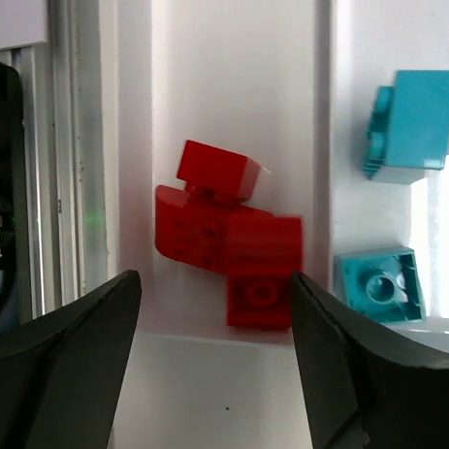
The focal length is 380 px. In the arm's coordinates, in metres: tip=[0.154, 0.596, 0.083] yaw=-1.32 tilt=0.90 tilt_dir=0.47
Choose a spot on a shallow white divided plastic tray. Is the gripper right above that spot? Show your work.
Shallow white divided plastic tray: at (272, 81)
Spot straight below the gripper: (247, 267)
Error right in the picture ≈ 0.013 m
Error up in the picture ≈ 0.097 m
Picture right, in the arm's axes = (cos(yaw), sin(yaw)) = (cos(-1.32), sin(-1.32)) = (0.248, -0.969)
Picture up, in the arm's axes = (-sin(yaw), cos(yaw)) = (0.969, 0.248)
Move = error right · picture right + error up · picture up = 0.013 · (0.248, -0.969) + 0.097 · (0.969, 0.248) = (0.097, 0.011) m
Target = tip + move = (0.154, 0.596) + (0.097, 0.011) = (0.251, 0.607) m
Length of the move = √(0.097² + 0.011²) = 0.098 m
Lined up (within 0.02 m)? 0.098 ≥ 0.02, so no
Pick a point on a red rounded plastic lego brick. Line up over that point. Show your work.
Red rounded plastic lego brick: at (222, 175)
Spot straight below the gripper: (247, 267)
Error right in the picture ≈ -0.004 m
Error up in the picture ≈ 0.044 m
Picture right, in the arm's axes = (cos(yaw), sin(yaw)) = (cos(-1.32), sin(-1.32)) = (0.248, -0.969)
Picture up, in the arm's axes = (-sin(yaw), cos(yaw)) = (0.969, 0.248)
Move = error right · picture right + error up · picture up = -0.004 · (0.248, -0.969) + 0.044 · (0.969, 0.248) = (0.042, 0.015) m
Target = tip + move = (0.154, 0.596) + (0.042, 0.015) = (0.196, 0.611) m
Length of the move = √(0.042² + 0.015²) = 0.045 m
Lined up to begin with (within 0.02 m)? 0.045 ≥ 0.02, so no
